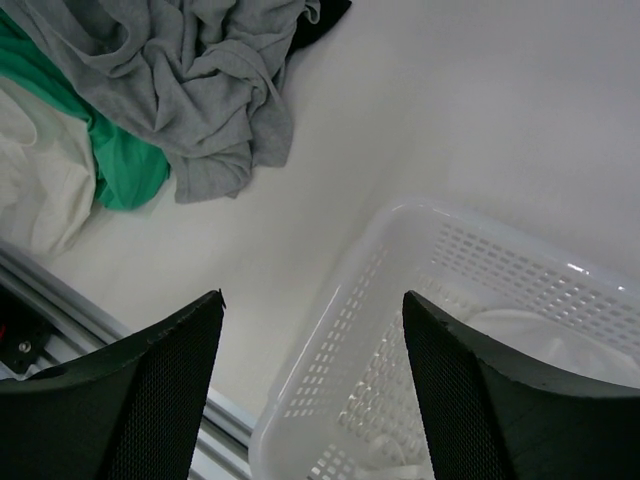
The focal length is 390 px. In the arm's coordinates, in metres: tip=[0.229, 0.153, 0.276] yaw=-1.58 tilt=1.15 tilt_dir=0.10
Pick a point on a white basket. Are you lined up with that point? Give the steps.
White basket: at (343, 395)
Spot straight below the gripper: (373, 330)
Error right in the image ≈ -0.032 m
Error up in the image ≈ -0.063 m
Image right, in the arm's axes = (cos(yaw), sin(yaw)) = (cos(-1.58), sin(-1.58)) = (-0.009, -1.000)
Image up, in the arm's axes = (-sin(yaw), cos(yaw)) = (1.000, -0.009)
Move = error right · image right + error up · image up = -0.032 · (-0.009, -1.000) + (-0.063) · (1.000, -0.009) = (-0.063, 0.033) m
New position = tip + move = (0.229, 0.153) + (-0.063, 0.033) = (0.166, 0.186) m
Length of the move = √((-0.063)² + 0.033²) = 0.071 m
Lined up (within 0.02 m)? 0.071 ≥ 0.02, so no
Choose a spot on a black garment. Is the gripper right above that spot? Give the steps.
Black garment: at (312, 34)
Spot straight below the gripper: (373, 330)
Error right in the image ≈ -0.062 m
Error up in the image ≈ 0.353 m
Image right, in the arm's axes = (cos(yaw), sin(yaw)) = (cos(-1.58), sin(-1.58)) = (-0.009, -1.000)
Image up, in the arm's axes = (-sin(yaw), cos(yaw)) = (1.000, -0.009)
Move = error right · image right + error up · image up = -0.062 · (-0.009, -1.000) + 0.353 · (1.000, -0.009) = (0.354, 0.059) m
New position = tip + move = (0.229, 0.153) + (0.354, 0.059) = (0.583, 0.212) m
Length of the move = √(0.354² + 0.059²) = 0.359 m
Lined up (within 0.02 m)? 0.359 ≥ 0.02, so no
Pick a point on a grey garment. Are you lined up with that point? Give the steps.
Grey garment: at (185, 74)
Spot straight below the gripper: (373, 330)
Error right in the image ≈ -0.188 m
Error up in the image ≈ 0.268 m
Image right, in the arm's axes = (cos(yaw), sin(yaw)) = (cos(-1.58), sin(-1.58)) = (-0.009, -1.000)
Image up, in the arm's axes = (-sin(yaw), cos(yaw)) = (1.000, -0.009)
Move = error right · image right + error up · image up = -0.188 · (-0.009, -1.000) + 0.268 · (1.000, -0.009) = (0.270, 0.186) m
New position = tip + move = (0.229, 0.153) + (0.270, 0.186) = (0.499, 0.339) m
Length of the move = √(0.270² + 0.186²) = 0.328 m
Lined up (within 0.02 m)? 0.328 ≥ 0.02, so no
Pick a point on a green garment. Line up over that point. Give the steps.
Green garment: at (132, 167)
Spot straight below the gripper: (373, 330)
Error right in the image ≈ -0.278 m
Error up in the image ≈ 0.188 m
Image right, in the arm's axes = (cos(yaw), sin(yaw)) = (cos(-1.58), sin(-1.58)) = (-0.009, -1.000)
Image up, in the arm's axes = (-sin(yaw), cos(yaw)) = (1.000, -0.009)
Move = error right · image right + error up · image up = -0.278 · (-0.009, -1.000) + 0.188 · (1.000, -0.009) = (0.191, 0.276) m
New position = tip + move = (0.229, 0.153) + (0.191, 0.276) = (0.420, 0.429) m
Length of the move = √(0.191² + 0.276²) = 0.336 m
Lined up to begin with (within 0.02 m)? 0.336 ≥ 0.02, so no
